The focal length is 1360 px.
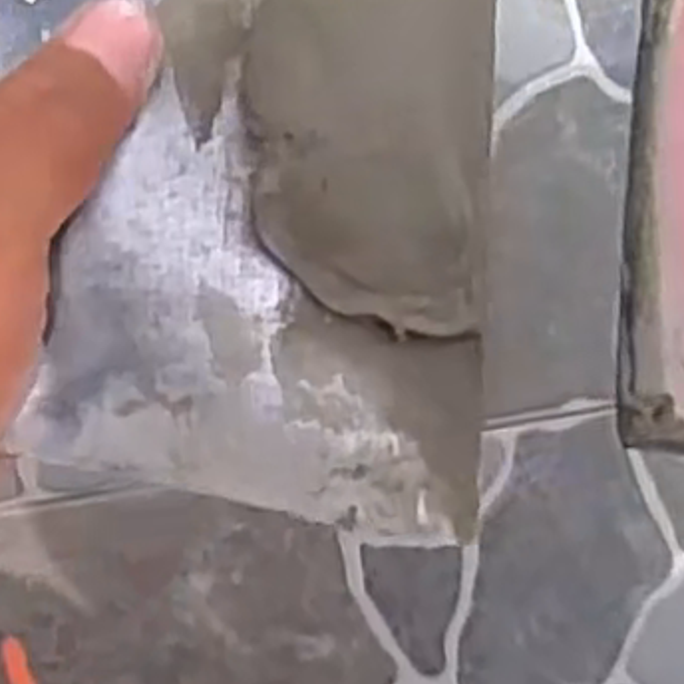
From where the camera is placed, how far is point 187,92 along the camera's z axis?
0.786 ft

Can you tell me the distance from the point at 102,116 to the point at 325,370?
0.058m

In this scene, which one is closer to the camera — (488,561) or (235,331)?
(235,331)

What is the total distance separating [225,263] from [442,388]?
0.143ft

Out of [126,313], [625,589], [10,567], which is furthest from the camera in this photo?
[625,589]

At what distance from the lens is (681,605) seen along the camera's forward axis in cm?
50.1

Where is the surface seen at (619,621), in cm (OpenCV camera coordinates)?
(9.6, 9.7, 50.0)

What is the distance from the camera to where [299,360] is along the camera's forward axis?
0.778 feet

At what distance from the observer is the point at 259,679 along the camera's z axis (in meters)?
0.476

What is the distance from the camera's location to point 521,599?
0.492m

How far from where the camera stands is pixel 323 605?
1.571 ft

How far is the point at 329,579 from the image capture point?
0.478 m

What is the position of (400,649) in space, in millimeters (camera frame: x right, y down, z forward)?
(19, 106, 486)

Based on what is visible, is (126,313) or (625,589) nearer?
(126,313)

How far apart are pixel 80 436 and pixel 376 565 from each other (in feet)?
0.880

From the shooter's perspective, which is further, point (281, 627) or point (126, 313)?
point (281, 627)

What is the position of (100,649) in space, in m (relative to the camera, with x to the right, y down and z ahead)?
(-0.081, 0.102, 0.459)

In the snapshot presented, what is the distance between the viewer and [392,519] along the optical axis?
237 mm

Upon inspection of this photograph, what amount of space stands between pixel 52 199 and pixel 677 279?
0.097 metres

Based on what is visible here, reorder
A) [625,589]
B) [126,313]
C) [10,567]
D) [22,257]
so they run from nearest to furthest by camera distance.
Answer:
1. [22,257]
2. [126,313]
3. [10,567]
4. [625,589]

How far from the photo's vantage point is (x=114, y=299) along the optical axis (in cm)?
23.3

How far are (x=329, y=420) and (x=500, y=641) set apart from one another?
0.276 metres

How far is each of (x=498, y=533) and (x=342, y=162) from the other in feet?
0.927
